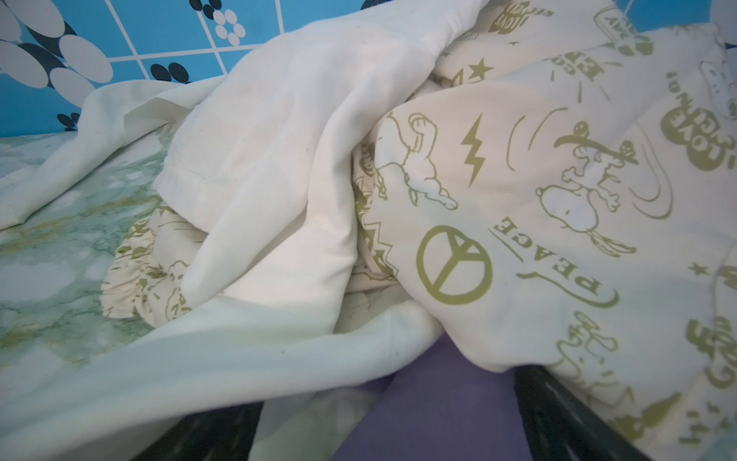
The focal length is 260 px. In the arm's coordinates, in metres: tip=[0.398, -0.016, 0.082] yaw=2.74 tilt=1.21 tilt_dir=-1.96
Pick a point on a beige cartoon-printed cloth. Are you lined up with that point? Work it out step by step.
Beige cartoon-printed cloth: at (546, 205)
Spot straight below the gripper: (384, 371)
Gap right in the image ≈ 0.079 m
Gap up in the image ≈ 0.064 m
Image right, in the arm's axes = (cos(yaw), sin(yaw)) = (cos(2.74), sin(2.74)) = (-0.920, 0.391)
Image up, in the arm's axes = (-sin(yaw), cos(yaw)) = (-0.391, -0.920)
Move = gap right × image right + gap up × image up = 0.079 × (-0.920, 0.391) + 0.064 × (-0.391, -0.920) = (-0.098, -0.028) m
Goal = tip + move = (0.398, -0.016) + (-0.098, -0.028) = (0.300, -0.044) m
Distance to move = √((-0.098)² + (-0.028)²) = 0.102 m
Lined up (within 0.02 m)? 0.102 ≥ 0.02, so no
